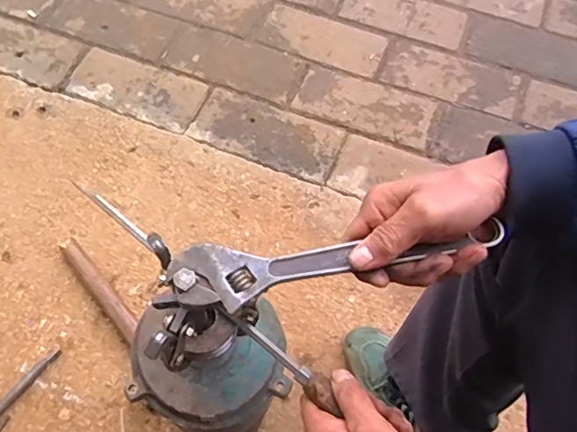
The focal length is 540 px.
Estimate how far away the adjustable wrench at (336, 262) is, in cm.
40.0
